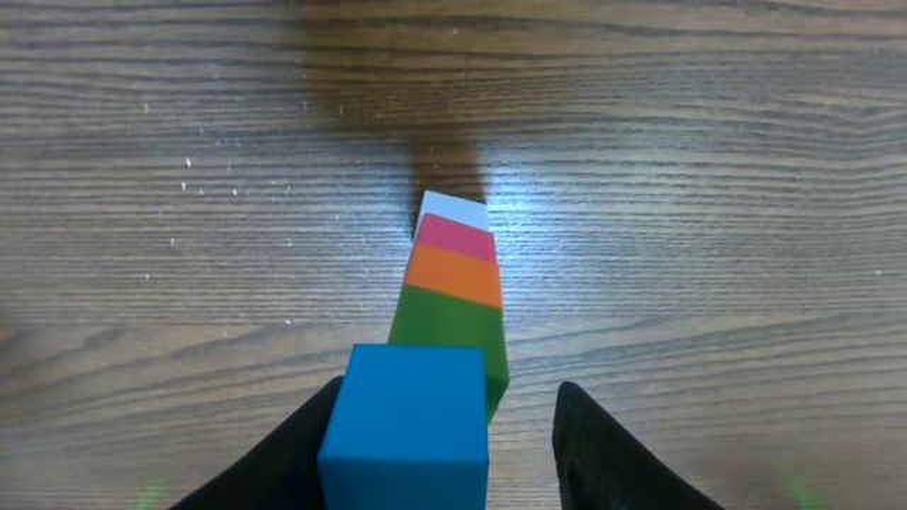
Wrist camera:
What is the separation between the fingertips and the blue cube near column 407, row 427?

The gap from the gripper tips to the blue cube near column 407, row 427 is around 2.4 centimeters.

